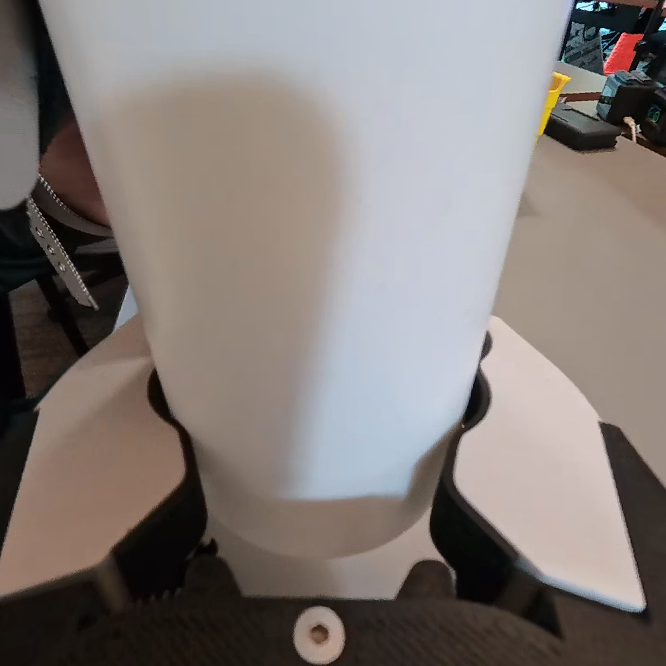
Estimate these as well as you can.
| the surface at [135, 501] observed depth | 2.7 in |
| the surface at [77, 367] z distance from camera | 3.8 in |
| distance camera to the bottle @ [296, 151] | 1.9 in |
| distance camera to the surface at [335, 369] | 2.7 in |
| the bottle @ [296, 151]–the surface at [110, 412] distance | 2.5 in |
